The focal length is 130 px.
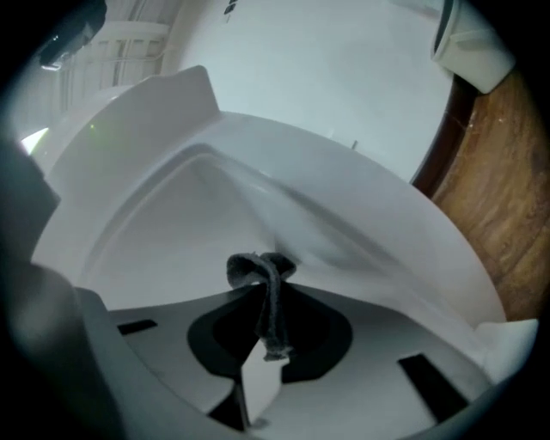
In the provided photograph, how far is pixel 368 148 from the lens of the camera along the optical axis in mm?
372

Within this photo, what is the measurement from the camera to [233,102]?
1.771ft

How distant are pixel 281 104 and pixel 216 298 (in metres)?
0.656

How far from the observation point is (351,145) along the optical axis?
0.398 meters

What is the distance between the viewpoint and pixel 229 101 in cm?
54.9

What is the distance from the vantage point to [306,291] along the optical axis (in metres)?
0.083

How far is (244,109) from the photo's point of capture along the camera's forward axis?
1.733 ft

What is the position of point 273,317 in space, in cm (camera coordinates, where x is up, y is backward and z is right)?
(-7.6, -8.6, -0.2)

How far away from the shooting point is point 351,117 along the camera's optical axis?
13.99 inches

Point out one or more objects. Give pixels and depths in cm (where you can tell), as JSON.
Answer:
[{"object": "dark grey cloth", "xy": [273, 304], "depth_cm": 9.0}, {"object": "white inner wall", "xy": [216, 190]}]

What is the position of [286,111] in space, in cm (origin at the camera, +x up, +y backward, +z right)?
(45.2, -44.9, 4.4)

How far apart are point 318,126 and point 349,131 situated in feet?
0.387

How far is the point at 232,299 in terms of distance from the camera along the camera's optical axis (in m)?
0.073
